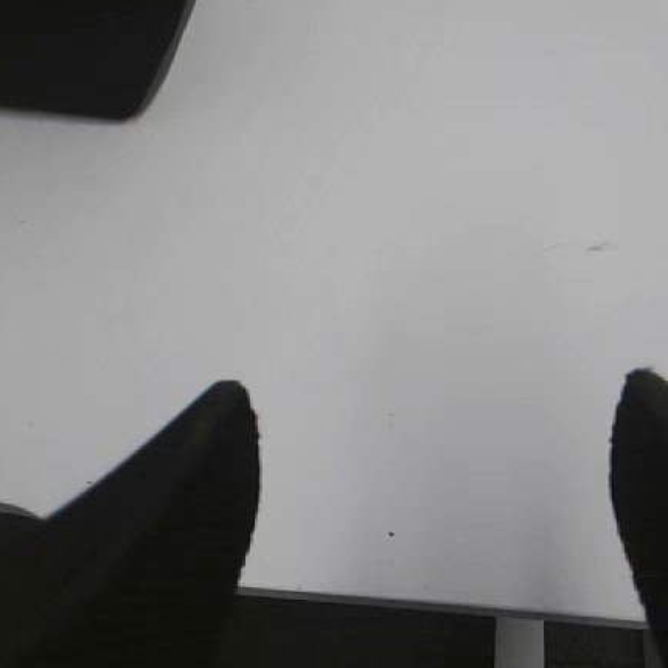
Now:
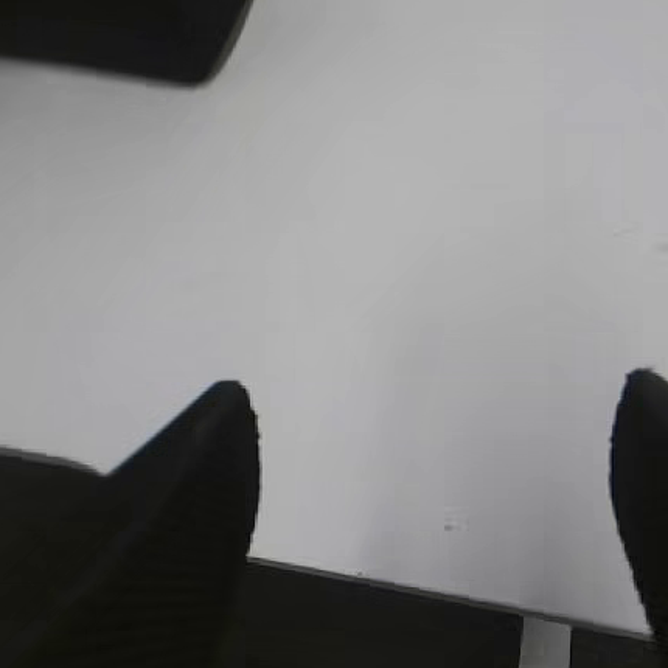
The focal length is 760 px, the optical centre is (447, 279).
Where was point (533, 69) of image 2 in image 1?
[468, 80]
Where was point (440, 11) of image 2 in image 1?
[370, 32]
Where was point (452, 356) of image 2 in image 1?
[416, 365]
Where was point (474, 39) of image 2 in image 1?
[407, 56]
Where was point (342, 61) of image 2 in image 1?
[277, 86]
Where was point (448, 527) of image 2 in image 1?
[429, 537]
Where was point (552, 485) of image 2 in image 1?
[529, 483]
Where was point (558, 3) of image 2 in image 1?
[485, 17]
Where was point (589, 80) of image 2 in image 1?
[523, 87]
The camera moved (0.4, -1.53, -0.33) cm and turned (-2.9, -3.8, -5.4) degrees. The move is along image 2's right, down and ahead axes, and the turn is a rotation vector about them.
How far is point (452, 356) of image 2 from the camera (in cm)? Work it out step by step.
In image 1: (416, 365)
Lens distortion: small
Without the rotation = (416, 365) rotated by (2.9, 3.8, 5.4) degrees = (460, 325)
Shift in y = 325 − 356 = -31 px
Pixels from centre = 325 − 279 = 46 px
Depth = (focal length × move down − pixels from centre × move ahead) ÷ shift = (760 × (-1.53) − 46 × (-0.33)) ÷ (-31) = (-1162.8 − (-15.18)) ÷ (-31) = -1147.62 ÷ (-31) = 37.0 cm
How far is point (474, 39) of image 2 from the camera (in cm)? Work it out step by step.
In image 1: (407, 56)
Lens distortion: small
Without the rotation = (407, 56) rotated by (2.9, 3.8, 5.4) degrees = (480, 13)
Shift in y = 13 − 39 = -26 px
Pixels from centre = 13 − 279 = -266 px
Depth = (focal length × move down − pixels from centre × move ahead) ÷ shift = (760 × (-1.53) − (-266) × (-0.33)) ÷ (-26) = (-1162.8 − 87.78) ÷ (-26) = -1250.58 ÷ (-26) = 48.1 cm
